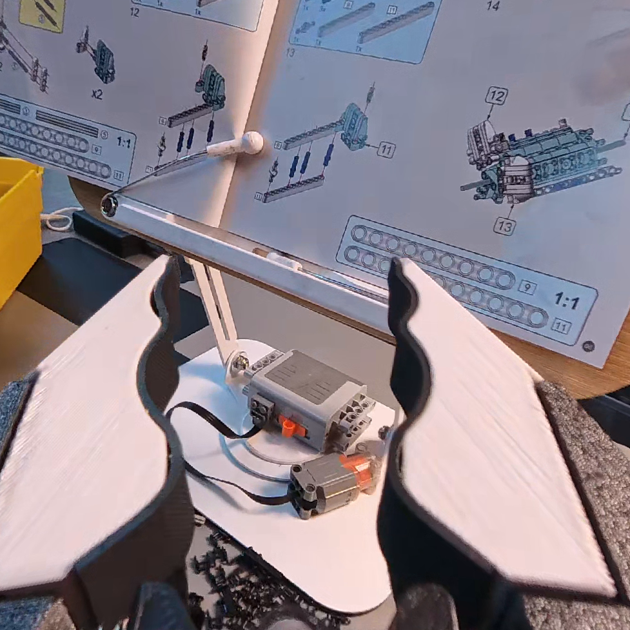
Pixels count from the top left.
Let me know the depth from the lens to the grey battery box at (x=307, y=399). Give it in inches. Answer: 13.6
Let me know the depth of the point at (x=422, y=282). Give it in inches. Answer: 4.9
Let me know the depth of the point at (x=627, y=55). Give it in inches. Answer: 7.4
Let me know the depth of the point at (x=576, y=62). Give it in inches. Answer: 7.7
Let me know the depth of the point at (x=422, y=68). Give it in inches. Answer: 8.6
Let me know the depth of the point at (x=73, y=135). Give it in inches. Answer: 10.8
